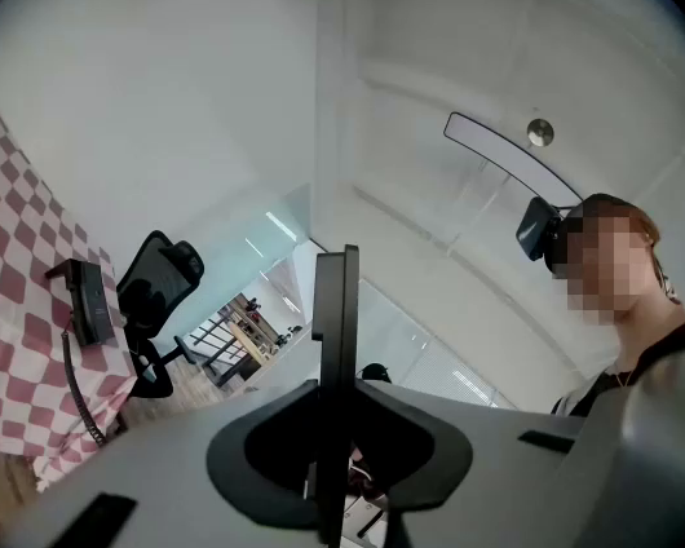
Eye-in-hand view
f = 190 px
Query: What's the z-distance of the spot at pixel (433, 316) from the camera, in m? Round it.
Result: It's 2.23 meters away.
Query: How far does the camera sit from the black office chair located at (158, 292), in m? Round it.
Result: Close to 0.95 meters.
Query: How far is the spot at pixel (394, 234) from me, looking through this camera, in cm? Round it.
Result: I'd estimate 278 centimeters.
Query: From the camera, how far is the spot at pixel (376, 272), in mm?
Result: 2500 millimeters from the camera.
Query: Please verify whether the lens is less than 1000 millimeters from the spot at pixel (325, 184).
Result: no
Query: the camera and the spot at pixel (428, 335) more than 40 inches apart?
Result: yes
